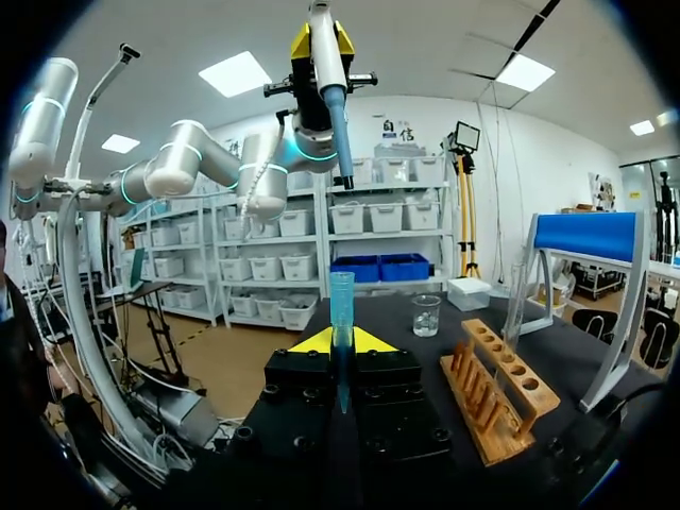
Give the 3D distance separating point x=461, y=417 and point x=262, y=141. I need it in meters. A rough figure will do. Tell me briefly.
Around 0.6m.
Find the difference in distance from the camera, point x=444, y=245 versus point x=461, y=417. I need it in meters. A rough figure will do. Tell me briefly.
by 2.0m
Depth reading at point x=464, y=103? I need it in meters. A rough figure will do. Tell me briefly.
2.1m, roughly.
